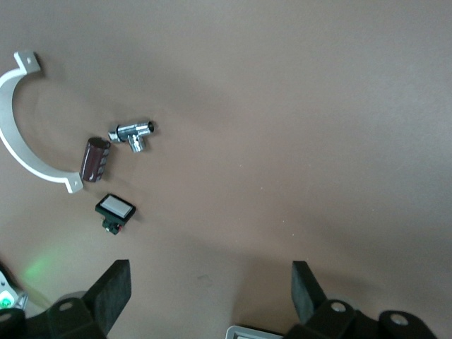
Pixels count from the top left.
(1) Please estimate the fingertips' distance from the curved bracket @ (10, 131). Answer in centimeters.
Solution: 41.3 centimeters
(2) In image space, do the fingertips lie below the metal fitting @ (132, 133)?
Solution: Yes
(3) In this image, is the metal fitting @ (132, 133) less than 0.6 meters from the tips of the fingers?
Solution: Yes
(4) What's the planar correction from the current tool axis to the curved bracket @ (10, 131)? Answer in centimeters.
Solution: 31.4 centimeters left, 10.1 centimeters up
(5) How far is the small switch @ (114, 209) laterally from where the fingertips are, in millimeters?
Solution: 159 millimeters left
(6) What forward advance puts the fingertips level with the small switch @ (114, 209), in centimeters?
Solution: 24.1 centimeters
